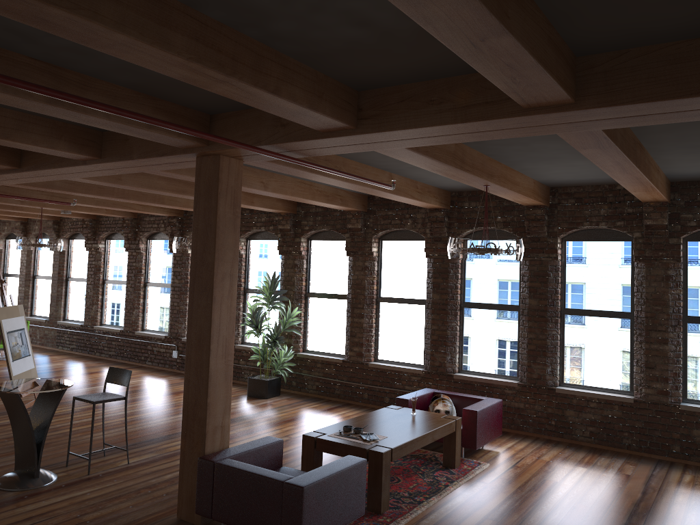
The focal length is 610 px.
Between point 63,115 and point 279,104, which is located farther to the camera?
point 63,115

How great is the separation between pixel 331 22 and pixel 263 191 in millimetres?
4900

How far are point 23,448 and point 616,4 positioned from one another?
616 cm

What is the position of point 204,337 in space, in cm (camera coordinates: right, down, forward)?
(-122, 86, 508)

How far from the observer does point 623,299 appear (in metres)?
7.90

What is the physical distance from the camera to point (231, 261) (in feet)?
17.2

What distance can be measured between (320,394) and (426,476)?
13.3 feet

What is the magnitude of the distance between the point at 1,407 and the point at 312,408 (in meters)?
4.47

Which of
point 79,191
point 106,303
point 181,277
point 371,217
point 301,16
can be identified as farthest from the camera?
point 106,303

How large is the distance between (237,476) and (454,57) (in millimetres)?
3403

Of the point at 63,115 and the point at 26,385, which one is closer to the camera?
the point at 63,115

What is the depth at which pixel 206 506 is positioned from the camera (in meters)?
4.77

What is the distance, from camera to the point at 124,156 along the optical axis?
5.66 m

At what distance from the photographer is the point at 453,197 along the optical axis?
29.8 ft

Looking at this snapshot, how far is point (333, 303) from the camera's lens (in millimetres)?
10390

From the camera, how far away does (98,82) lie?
4.18 meters

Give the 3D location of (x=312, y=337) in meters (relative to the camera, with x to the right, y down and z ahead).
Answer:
(-0.65, 1.80, 10.58)

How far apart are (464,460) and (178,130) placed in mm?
5039

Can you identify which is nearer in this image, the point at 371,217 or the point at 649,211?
the point at 649,211

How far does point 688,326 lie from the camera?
746 cm

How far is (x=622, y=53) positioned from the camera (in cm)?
330

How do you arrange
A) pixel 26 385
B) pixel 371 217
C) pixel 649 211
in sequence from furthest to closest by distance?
1. pixel 371 217
2. pixel 649 211
3. pixel 26 385

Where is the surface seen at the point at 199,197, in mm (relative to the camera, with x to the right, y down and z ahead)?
(-1296, -322, 5230)
